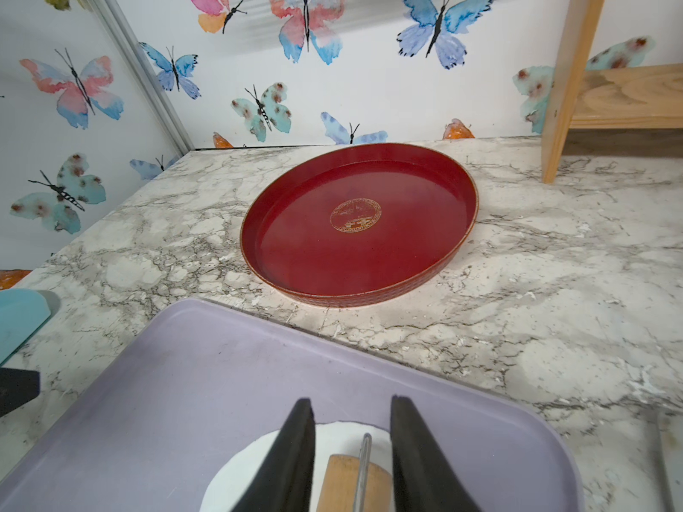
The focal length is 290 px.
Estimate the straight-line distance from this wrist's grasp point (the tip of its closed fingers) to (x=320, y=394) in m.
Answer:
0.149

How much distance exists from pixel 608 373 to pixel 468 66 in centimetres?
42.7

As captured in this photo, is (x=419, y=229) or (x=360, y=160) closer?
(x=419, y=229)

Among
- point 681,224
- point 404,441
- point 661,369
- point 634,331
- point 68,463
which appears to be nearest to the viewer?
point 404,441

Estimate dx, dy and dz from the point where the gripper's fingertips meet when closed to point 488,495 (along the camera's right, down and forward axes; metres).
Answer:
(0.087, 0.085, 0.077)

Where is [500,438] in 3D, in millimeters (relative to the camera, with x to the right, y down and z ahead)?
(106, 113, 190)

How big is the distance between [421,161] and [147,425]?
0.436m

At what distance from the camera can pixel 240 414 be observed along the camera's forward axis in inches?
9.31

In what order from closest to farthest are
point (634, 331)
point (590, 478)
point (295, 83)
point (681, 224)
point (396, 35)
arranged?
point (590, 478) < point (634, 331) < point (681, 224) < point (396, 35) < point (295, 83)

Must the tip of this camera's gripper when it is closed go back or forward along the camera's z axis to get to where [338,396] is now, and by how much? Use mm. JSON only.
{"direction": "forward", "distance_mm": 134}

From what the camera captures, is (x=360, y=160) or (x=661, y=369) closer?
(x=661, y=369)

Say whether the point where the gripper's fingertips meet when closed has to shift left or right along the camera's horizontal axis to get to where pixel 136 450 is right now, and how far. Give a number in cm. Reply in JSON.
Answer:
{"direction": "left", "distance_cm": 16.7}

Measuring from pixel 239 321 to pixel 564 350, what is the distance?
290 millimetres

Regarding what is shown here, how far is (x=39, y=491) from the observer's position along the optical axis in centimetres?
22.8

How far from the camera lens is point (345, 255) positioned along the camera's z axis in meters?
0.340

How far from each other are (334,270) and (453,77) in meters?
0.363

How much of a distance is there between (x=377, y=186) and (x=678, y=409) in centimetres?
35.1

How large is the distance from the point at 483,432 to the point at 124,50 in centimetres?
86.9

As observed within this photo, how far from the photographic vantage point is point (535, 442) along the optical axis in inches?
7.25

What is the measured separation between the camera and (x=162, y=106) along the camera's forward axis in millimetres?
675

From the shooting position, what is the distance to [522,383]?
0.211 m

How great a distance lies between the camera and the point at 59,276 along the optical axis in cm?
44.1

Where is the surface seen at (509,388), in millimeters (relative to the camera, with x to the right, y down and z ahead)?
(125, 91, 210)

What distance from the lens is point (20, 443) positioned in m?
0.263

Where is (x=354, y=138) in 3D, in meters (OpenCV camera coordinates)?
(0.027, -0.224, 0.582)

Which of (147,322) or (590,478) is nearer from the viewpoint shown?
(590,478)

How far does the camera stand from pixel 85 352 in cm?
32.4
